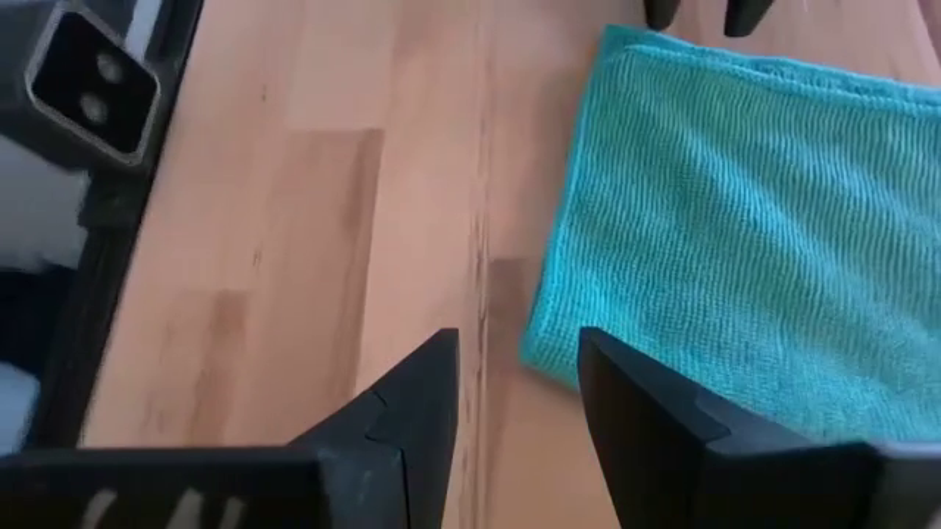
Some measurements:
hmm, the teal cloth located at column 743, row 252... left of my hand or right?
Right
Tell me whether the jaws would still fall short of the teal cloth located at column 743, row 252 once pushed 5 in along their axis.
No
